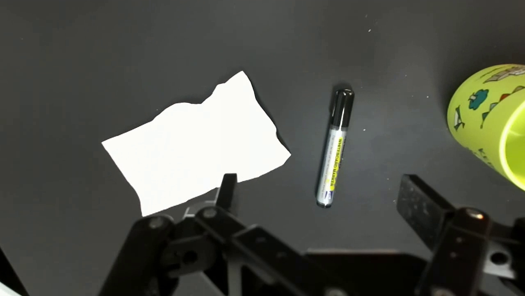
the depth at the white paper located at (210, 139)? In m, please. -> around 0.337 m
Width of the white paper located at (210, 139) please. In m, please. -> around 0.106 m
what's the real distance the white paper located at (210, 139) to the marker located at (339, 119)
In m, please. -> around 0.141 m
